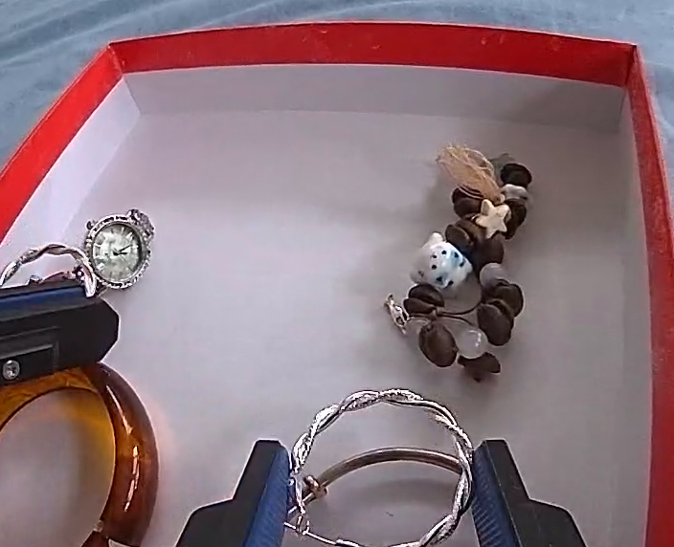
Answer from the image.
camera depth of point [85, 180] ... 21.8 centimeters
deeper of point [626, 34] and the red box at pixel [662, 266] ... Point [626, 34]
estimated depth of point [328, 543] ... 12.0 centimeters
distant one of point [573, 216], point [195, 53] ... Point [195, 53]
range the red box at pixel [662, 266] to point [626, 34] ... 18.4 centimeters
